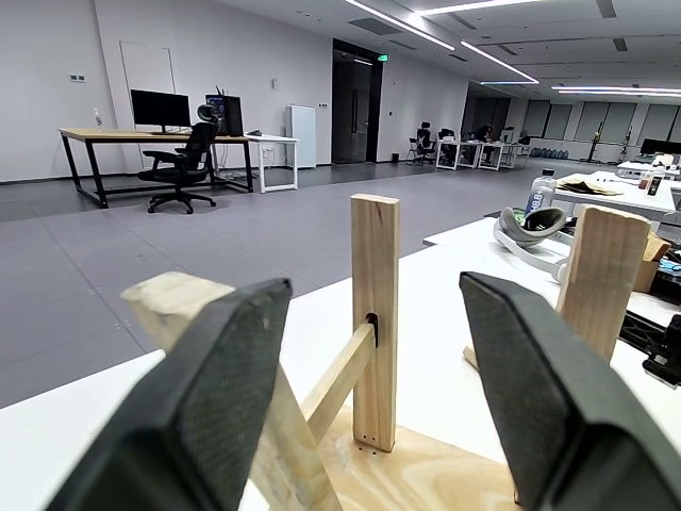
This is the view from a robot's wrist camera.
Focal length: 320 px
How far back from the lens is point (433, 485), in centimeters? 25.5
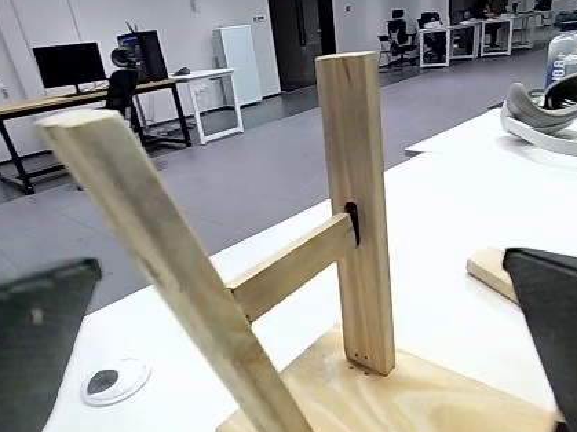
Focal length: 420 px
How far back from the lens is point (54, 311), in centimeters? 7.4
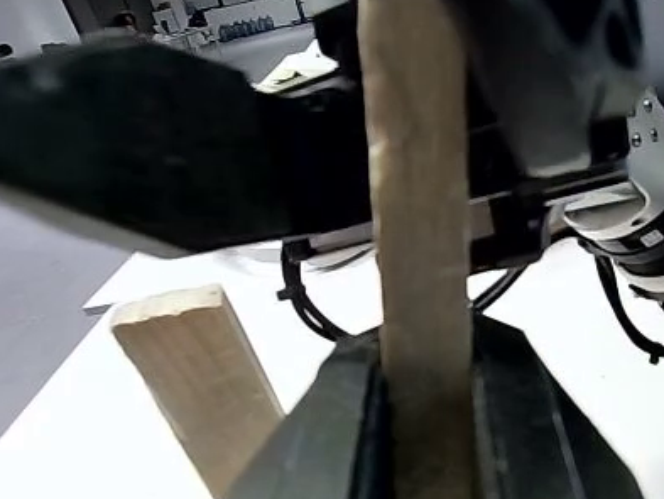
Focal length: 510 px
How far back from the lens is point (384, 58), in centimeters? 7.1
